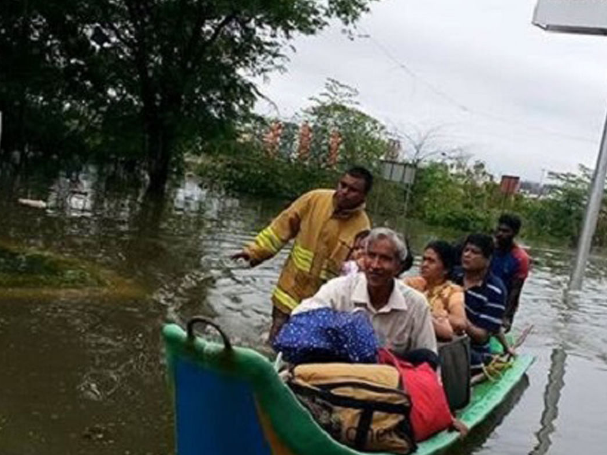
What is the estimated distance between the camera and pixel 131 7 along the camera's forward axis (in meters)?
26.2

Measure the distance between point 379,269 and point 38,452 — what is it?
1.98 meters

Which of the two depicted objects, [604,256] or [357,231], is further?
[604,256]

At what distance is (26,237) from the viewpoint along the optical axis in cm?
1297

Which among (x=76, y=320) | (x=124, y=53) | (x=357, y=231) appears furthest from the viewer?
(x=124, y=53)

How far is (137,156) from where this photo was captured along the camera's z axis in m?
30.3

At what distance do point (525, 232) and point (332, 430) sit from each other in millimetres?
43728

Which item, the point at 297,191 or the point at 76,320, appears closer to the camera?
the point at 76,320

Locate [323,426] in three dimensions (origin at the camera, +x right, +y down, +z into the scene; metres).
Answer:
(0.09, 0.92, 4.35)

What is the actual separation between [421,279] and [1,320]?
10.8 ft

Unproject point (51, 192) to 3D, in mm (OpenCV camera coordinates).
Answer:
(-5882, -814, 22375)

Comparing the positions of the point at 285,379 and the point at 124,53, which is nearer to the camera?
the point at 285,379

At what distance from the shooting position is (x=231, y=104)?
28.5m

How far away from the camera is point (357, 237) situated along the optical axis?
6.29m

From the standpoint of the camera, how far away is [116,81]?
90.2ft

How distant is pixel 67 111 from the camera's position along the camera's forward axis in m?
27.0

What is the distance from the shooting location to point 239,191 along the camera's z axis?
37.3 meters

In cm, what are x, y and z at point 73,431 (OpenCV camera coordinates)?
(-127, 113, 526)

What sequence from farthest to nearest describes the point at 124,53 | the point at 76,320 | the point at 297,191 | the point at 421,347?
the point at 297,191, the point at 124,53, the point at 76,320, the point at 421,347

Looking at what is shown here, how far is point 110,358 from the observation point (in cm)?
703

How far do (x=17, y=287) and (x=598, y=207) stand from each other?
13.5 meters

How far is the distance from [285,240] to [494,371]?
2441 mm

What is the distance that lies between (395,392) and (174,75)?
77.9 ft
